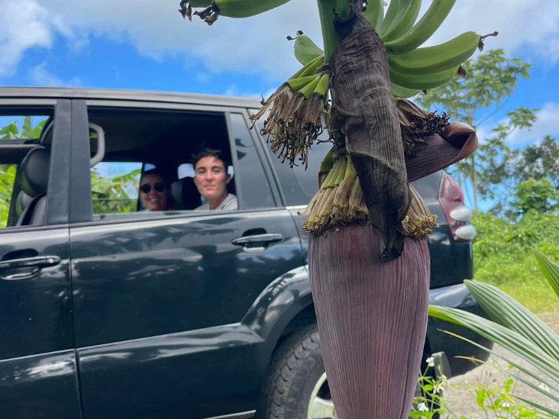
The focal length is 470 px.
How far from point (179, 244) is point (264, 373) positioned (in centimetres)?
57

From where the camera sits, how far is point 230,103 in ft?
6.97

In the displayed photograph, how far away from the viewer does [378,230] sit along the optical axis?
287mm

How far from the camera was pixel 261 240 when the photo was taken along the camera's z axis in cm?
183

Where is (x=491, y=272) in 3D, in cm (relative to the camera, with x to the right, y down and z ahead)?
(266, 80, 590)

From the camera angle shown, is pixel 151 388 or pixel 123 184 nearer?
pixel 151 388

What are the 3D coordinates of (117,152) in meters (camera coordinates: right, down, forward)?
(-1.03, -0.37, 3.03)

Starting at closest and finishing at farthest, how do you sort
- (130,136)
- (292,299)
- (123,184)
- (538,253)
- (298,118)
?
1. (298,118)
2. (538,253)
3. (292,299)
4. (130,136)
5. (123,184)

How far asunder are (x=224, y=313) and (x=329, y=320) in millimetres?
1460

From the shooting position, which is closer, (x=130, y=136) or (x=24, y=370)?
(x=24, y=370)

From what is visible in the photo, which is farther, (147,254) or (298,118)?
(147,254)

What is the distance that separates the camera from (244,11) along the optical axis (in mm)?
340

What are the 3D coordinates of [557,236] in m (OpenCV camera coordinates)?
(4.51, 0.45, 7.63)

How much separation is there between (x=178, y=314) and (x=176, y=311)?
0.05 feet

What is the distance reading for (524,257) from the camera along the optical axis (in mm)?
6864

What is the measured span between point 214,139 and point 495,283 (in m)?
4.37

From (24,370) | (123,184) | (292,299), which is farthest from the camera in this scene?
(123,184)

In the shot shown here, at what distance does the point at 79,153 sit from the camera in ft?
5.90

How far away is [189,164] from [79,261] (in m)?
1.47

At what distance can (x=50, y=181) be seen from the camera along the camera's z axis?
5.70 feet

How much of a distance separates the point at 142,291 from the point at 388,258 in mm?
1476

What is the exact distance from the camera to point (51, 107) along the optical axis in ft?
6.11

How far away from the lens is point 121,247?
1672 millimetres
